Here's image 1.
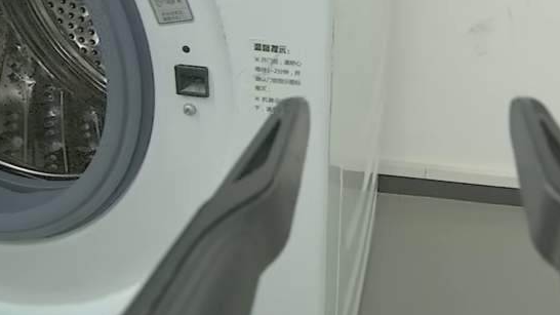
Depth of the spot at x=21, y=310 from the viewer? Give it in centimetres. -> Roughly 53.6 cm.
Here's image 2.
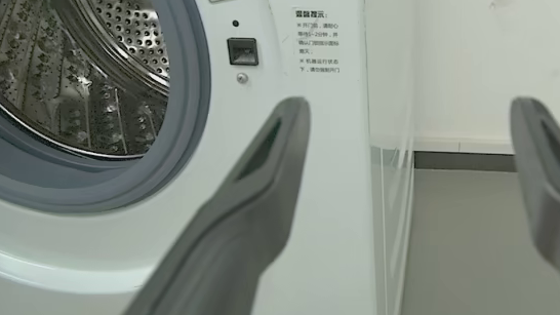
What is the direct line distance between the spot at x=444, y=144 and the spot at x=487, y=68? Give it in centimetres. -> Roughly 19.7 cm.
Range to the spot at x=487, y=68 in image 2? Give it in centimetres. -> I'd say 94.0 cm.
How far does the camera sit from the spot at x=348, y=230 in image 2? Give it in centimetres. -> Approximately 44.2 cm.
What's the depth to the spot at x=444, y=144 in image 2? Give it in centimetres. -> Roughly 105.4 cm.
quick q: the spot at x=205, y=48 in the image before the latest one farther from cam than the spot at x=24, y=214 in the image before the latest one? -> no
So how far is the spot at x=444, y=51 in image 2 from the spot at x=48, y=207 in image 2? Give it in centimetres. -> I'd say 71.4 cm.
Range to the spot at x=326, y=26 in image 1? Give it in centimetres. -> Somewhere near 30.1 cm.
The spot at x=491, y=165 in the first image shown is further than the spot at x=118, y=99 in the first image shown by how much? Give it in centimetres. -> The gap is 60.1 cm.
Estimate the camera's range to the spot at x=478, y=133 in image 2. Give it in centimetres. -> About 102.0 cm from the camera.
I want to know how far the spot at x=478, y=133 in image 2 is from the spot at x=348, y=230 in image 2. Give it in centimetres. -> Roughly 68.7 cm in a straight line.
